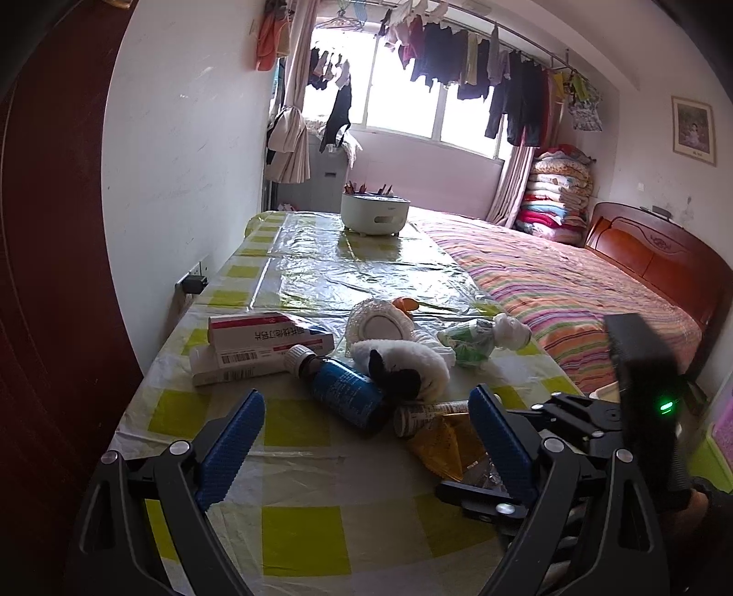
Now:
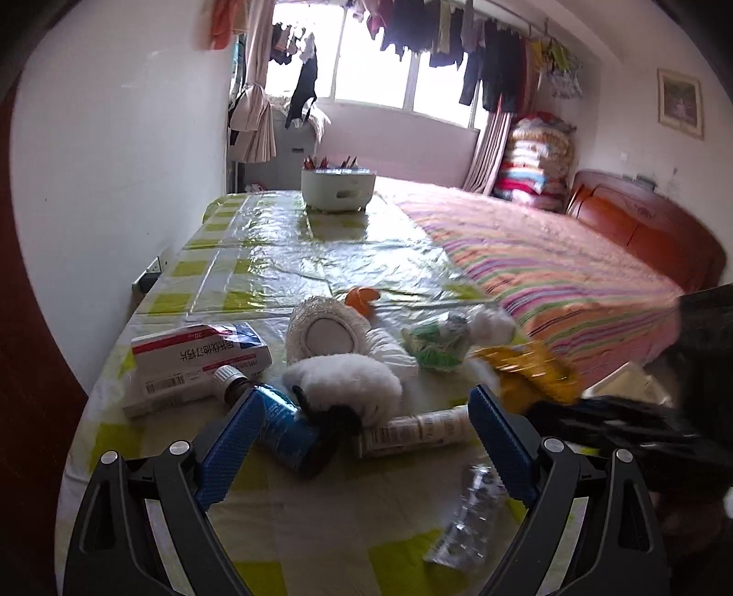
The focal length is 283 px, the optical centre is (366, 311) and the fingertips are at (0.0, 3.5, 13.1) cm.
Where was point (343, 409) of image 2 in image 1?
[412, 374]
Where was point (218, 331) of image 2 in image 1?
[290, 318]
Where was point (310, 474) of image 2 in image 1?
[371, 432]
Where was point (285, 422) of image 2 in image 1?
[356, 385]
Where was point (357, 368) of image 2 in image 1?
[416, 345]
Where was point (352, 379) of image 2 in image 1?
[420, 354]
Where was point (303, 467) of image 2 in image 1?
[368, 424]
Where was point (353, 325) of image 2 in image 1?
[402, 323]
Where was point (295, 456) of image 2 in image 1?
[364, 413]
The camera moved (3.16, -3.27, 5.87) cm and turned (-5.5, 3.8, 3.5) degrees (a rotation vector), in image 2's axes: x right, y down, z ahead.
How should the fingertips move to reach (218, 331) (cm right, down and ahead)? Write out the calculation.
Match in image 1: (290, 318)
Lens distortion: too large to triangulate
Depth ≈ 22.7 cm
Right of the camera ≈ -13.1 cm
Down from the camera ≈ 1.7 cm
Offset = (right, down, depth) - fingertips = (-13.1, 1.7, 22.7) - (0.0, 3.5, 13.1) = (-13.1, -1.8, 9.6) cm
If I closed now, would that point be between the fingertips? no
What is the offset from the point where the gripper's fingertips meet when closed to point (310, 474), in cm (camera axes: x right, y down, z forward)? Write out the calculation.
Match in image 1: (371, 432)
Lens distortion: too large to triangulate
Depth ≈ 17.0 cm
Right of the camera ≈ -3.8 cm
Down from the camera ≈ 11.3 cm
Offset = (right, down, depth) - fingertips = (-3.8, 11.3, 17.0) - (0.0, 3.5, 13.1) = (-3.8, 7.8, 3.9) cm
If I closed now, would that point be between the fingertips? no
